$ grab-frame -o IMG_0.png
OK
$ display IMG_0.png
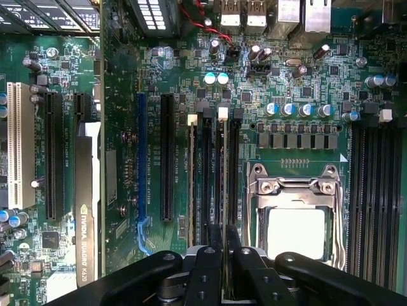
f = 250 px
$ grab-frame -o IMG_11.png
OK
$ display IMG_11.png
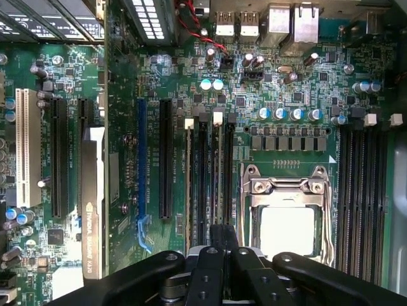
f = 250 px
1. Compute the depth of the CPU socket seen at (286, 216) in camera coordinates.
0.195 meters.
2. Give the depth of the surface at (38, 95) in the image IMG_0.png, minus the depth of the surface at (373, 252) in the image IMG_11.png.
-0.031 meters.
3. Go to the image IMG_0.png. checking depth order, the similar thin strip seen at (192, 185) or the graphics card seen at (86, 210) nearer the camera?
The graphics card.
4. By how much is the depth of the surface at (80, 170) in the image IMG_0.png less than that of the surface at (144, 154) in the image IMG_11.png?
0.079 meters.
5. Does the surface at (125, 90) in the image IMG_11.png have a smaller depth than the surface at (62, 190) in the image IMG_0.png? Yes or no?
Yes.
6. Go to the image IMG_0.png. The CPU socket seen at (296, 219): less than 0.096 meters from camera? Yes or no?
No.
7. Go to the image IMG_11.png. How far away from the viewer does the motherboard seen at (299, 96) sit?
0.198 meters.
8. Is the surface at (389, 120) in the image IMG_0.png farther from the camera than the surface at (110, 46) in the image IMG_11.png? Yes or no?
Yes.
